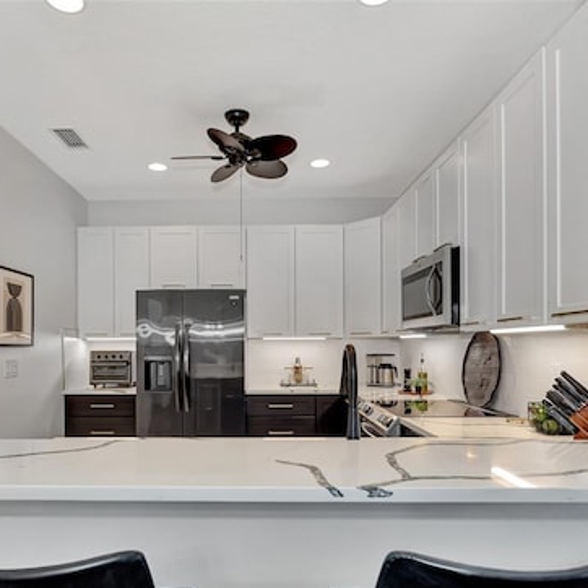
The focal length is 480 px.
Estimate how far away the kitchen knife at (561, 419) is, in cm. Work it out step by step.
Edges: (544, 399), (575, 433)
Physical span across the view ~ 18.9 cm
Span in pixels = sqrt((575 - 544)**2 + (433 - 399)**2) = 46 px
Depth = focal length * physical span / span in pixels = 480 * 18.9 / 46 = 197.2 cm
